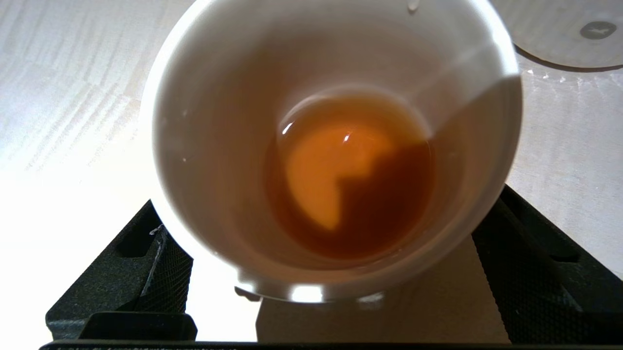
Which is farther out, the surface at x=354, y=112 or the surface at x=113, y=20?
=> The surface at x=113, y=20.
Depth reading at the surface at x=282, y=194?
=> About 128 millimetres.
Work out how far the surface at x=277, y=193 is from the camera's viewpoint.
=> I'd say 126 millimetres.
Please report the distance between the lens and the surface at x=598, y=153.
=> About 137 millimetres from the camera.
